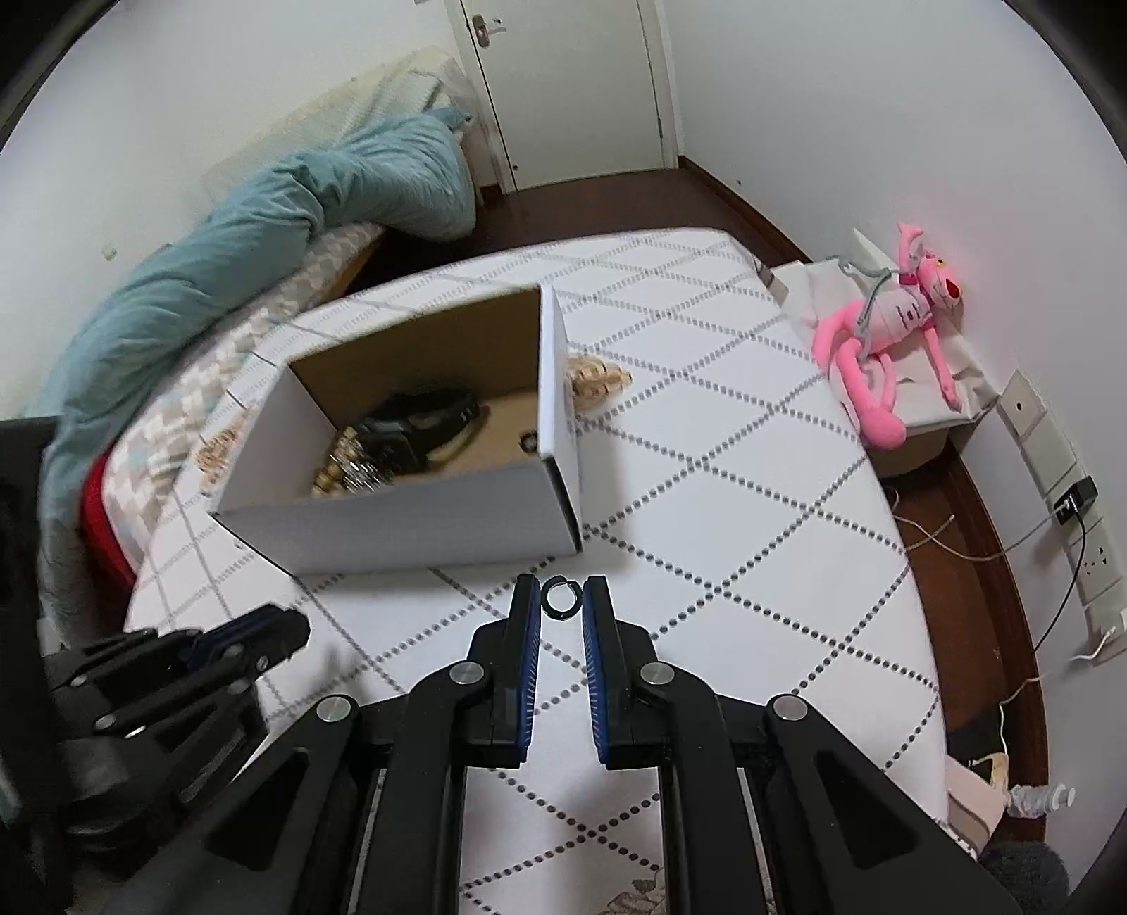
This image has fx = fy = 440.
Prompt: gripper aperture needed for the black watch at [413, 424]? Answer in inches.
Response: 2.7 inches.

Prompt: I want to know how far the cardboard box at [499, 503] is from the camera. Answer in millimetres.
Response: 162 millimetres.

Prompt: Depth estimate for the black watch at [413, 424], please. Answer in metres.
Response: 0.226 metres.

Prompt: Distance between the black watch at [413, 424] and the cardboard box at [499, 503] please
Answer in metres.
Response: 0.094 metres.

